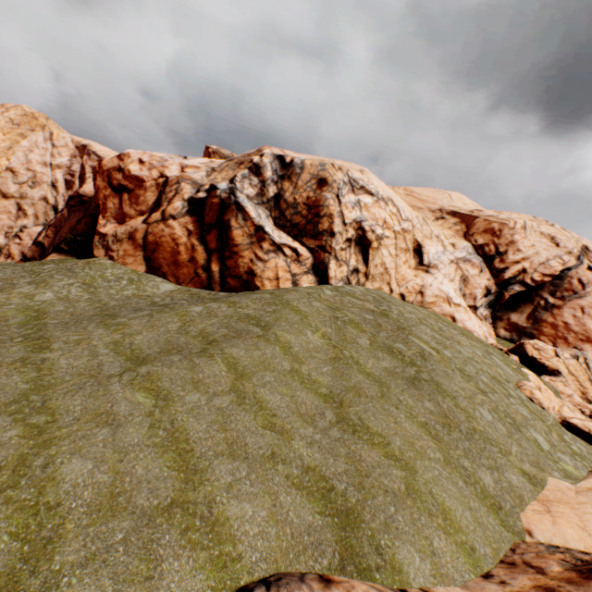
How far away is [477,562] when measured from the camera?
319 inches

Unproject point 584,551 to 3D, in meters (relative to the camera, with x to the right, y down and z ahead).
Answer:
(8.56, 7.59, 8.79)

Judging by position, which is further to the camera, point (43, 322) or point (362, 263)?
point (362, 263)

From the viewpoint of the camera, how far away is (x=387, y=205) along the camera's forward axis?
28594mm

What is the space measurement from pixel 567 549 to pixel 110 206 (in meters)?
37.4

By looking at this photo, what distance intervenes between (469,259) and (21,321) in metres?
41.0

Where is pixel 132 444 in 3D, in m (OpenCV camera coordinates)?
(-4.68, 4.26, 8.48)

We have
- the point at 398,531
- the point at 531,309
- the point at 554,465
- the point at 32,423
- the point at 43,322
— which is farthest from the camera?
the point at 531,309

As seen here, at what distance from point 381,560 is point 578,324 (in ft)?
135

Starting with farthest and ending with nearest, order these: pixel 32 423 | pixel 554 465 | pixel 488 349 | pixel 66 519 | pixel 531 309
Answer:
pixel 531 309 > pixel 488 349 > pixel 554 465 > pixel 32 423 > pixel 66 519

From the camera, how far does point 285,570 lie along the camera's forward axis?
6.66 metres

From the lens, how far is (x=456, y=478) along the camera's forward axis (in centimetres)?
1051

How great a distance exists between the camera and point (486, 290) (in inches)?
1350

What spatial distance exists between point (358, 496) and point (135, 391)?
8071mm

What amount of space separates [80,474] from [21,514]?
1.18m

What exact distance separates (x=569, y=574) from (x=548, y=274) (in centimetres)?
3664

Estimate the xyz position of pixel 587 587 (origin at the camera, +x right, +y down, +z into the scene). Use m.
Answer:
(6.42, 6.42, 6.51)

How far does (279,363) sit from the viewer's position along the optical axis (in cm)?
1369

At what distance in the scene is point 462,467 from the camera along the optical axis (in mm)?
11312

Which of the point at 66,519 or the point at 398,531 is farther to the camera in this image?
the point at 398,531

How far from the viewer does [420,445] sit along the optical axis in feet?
36.8

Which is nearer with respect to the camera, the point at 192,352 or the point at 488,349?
the point at 192,352

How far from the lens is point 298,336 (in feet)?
53.3
